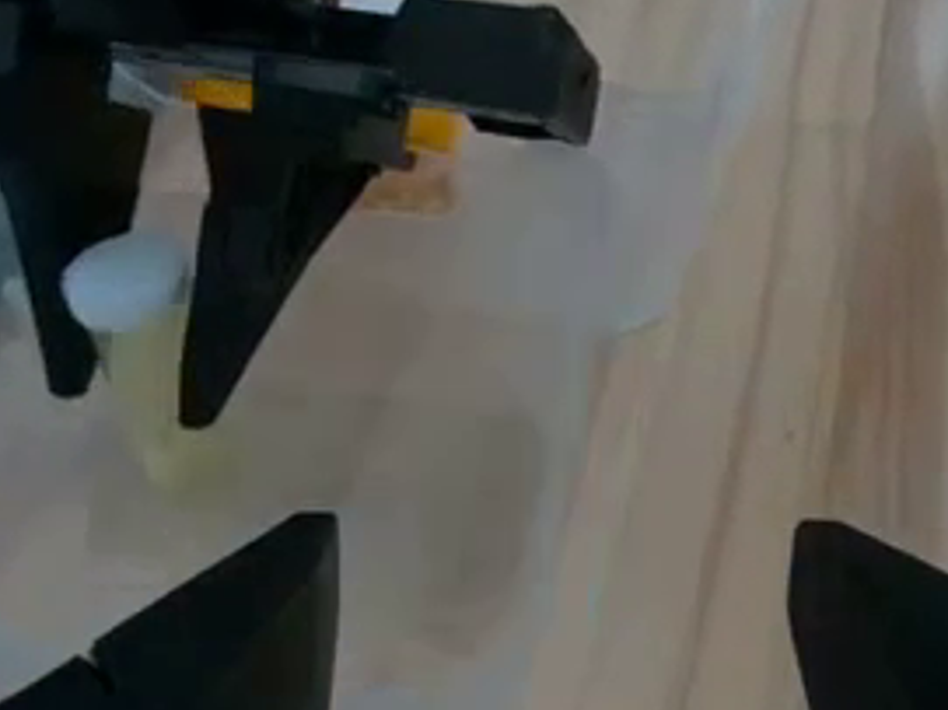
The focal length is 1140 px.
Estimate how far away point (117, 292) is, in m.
0.246
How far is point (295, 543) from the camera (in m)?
0.098
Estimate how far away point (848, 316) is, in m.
0.324
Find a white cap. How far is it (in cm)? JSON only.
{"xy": [131, 271], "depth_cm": 24.9}
